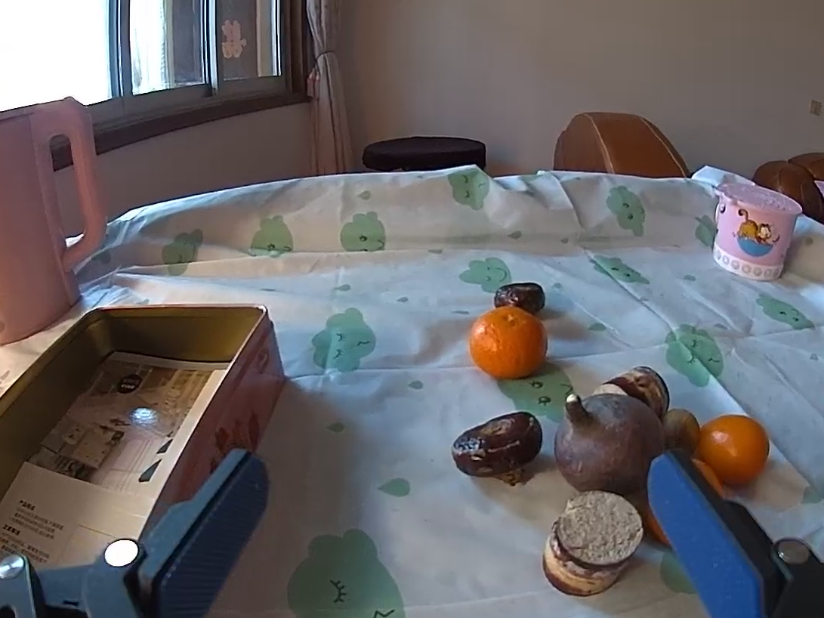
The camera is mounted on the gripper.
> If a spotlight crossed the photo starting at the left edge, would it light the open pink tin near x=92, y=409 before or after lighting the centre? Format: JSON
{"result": "before"}
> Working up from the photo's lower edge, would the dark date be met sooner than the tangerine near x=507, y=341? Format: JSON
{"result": "yes"}
